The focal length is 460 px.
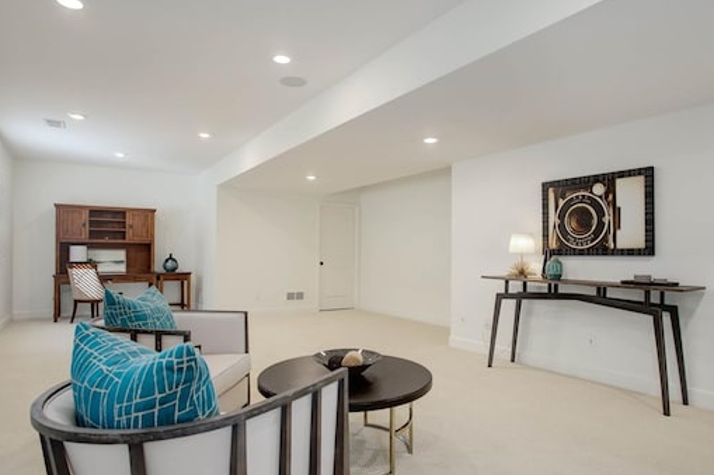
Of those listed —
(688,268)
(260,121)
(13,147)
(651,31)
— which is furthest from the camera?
(13,147)

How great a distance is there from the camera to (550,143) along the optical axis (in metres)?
4.20

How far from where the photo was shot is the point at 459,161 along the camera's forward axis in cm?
514

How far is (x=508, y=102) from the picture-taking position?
10.3 feet

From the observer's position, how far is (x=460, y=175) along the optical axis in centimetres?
516

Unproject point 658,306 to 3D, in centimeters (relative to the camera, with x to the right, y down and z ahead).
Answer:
(218, 50, 315)

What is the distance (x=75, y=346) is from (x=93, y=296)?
6.25 meters

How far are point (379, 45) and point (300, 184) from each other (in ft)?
13.6

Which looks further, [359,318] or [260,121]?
[359,318]

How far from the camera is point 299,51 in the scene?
3.26m

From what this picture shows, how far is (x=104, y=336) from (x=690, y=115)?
3.82 m

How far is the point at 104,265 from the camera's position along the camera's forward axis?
7710mm

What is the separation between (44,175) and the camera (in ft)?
25.0

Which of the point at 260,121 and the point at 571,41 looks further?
the point at 260,121

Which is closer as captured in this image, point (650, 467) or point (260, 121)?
point (650, 467)

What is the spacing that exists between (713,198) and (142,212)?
25.1ft

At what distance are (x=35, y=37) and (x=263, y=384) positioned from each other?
2814 mm

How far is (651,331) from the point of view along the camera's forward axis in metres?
3.36

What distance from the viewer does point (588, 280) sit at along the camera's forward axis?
11.8ft

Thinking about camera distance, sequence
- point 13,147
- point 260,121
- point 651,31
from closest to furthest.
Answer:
point 651,31
point 260,121
point 13,147

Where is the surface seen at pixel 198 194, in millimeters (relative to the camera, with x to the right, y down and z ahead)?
(-2834, -775, 8498)

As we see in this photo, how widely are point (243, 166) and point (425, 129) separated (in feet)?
10.3

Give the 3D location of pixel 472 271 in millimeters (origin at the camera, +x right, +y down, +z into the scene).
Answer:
(1284, 376, 4999)
